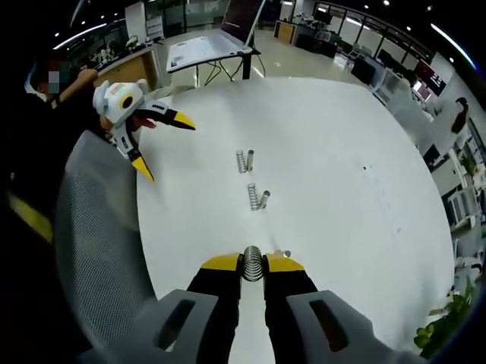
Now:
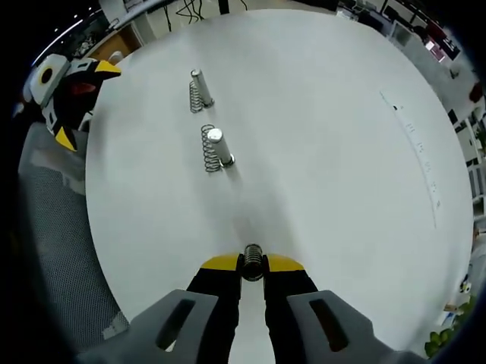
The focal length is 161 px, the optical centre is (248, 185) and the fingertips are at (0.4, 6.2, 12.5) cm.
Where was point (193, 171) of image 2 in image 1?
[232, 205]
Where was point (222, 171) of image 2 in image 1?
[258, 210]
